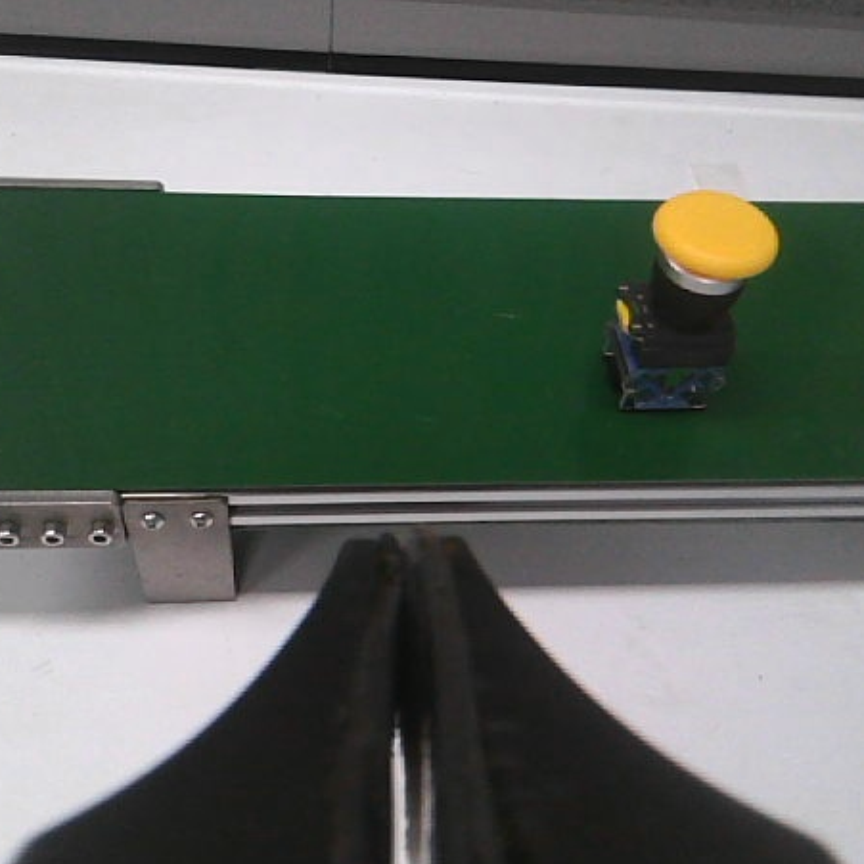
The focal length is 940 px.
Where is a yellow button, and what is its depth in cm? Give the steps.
Pixel: (713, 234)
Endpoints: (654, 234), (776, 234)
Size in pixels = 776 - 654 = 122 px
Physical size ≈ 3.7 cm
Distance = focal length × physical size / size in pixels = 940 × 3.7 / 122 = 28.5 cm
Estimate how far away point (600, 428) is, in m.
0.332
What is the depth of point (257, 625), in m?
0.351
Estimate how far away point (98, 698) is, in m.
0.329
